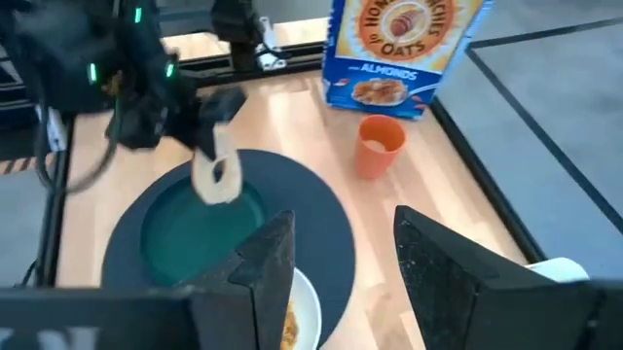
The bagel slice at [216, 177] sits 45 centimetres from the camera.
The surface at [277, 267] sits 8 centimetres from the camera.
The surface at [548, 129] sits 182 centimetres from the camera.
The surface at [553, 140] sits 179 centimetres from the camera.
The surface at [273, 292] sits 7 centimetres from the camera.
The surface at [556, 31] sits 236 centimetres from the camera.
